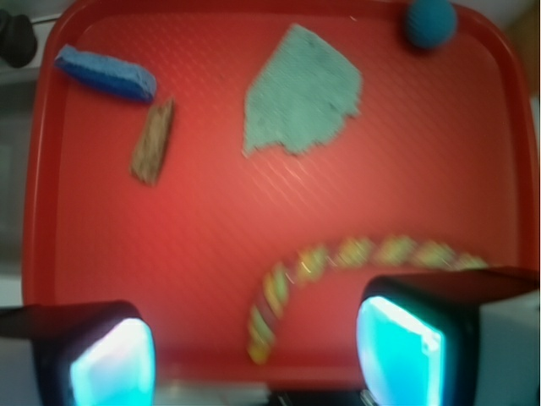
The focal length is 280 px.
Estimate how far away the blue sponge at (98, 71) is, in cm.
20.7
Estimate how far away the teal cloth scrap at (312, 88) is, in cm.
21.2
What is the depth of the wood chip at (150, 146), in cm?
20.6
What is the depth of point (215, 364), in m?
0.191
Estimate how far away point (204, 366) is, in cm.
19.0
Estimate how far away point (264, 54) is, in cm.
21.8
